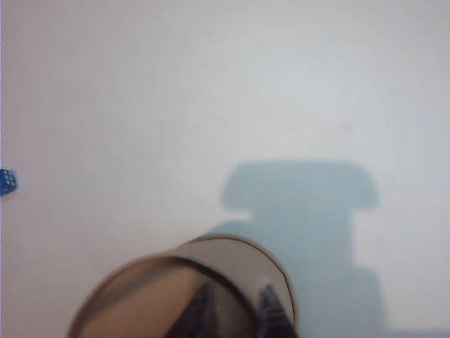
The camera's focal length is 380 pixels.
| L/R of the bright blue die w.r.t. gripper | Left |
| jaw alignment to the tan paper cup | Left: 0.9 inches, down: 0.4 inches |
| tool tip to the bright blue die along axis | 4.1 inches |
